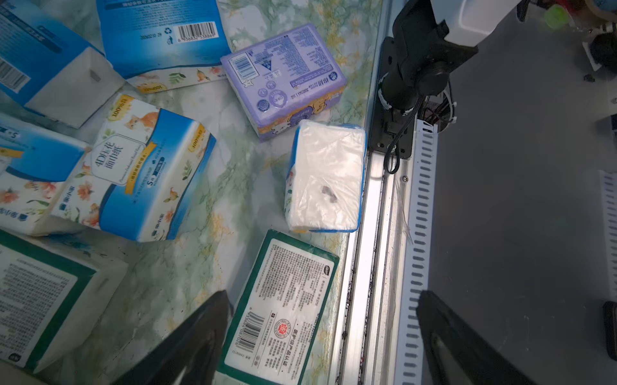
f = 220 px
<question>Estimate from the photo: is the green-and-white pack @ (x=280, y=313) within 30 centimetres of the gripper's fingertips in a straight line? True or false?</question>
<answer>True</answer>
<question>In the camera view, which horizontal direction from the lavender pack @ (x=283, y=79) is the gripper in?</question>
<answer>right</answer>
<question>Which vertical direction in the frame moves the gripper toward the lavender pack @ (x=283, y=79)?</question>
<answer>up</answer>
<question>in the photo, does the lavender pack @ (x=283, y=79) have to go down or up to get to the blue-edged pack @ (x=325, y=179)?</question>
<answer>down</answer>
